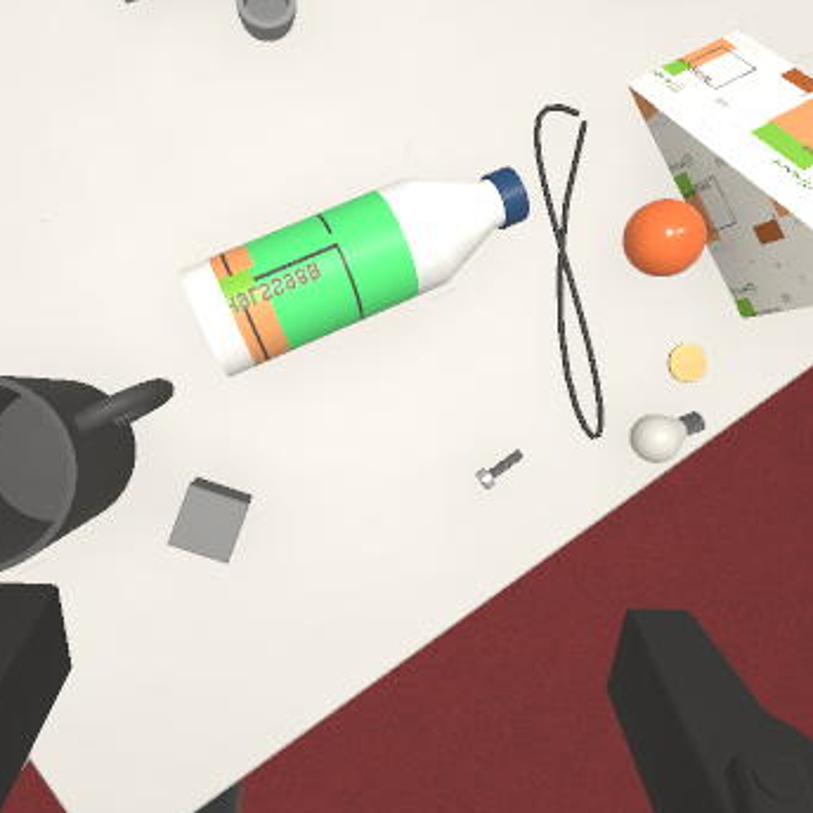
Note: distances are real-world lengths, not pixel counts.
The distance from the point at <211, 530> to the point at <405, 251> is 16.8cm.
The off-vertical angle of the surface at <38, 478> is 90°.
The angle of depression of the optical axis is 80°.
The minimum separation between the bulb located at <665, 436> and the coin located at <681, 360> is 2.0cm.
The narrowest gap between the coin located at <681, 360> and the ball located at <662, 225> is 4.3cm.
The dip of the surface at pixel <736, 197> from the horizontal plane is 90°.
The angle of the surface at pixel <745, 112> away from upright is 56°.
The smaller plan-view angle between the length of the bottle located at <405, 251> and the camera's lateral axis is 24°.
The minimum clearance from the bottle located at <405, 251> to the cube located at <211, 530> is 5.6cm.
